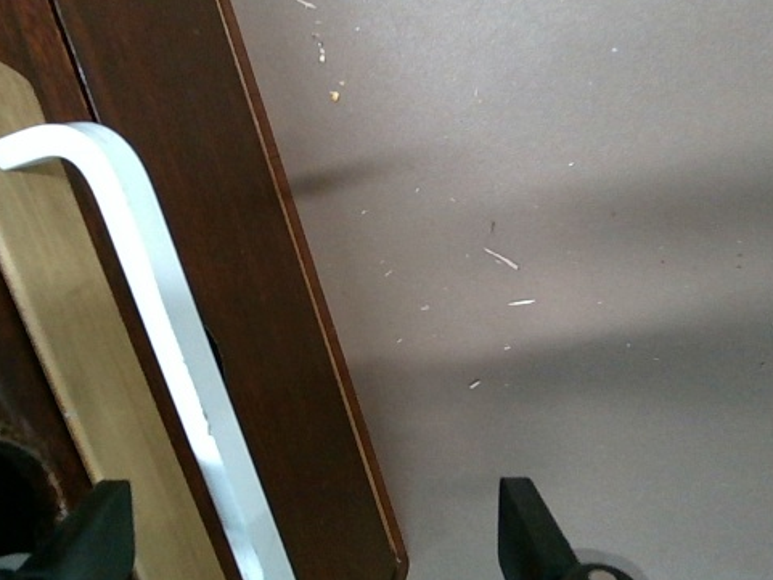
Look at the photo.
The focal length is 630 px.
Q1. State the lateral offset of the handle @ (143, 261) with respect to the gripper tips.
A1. 3.9 centimetres left

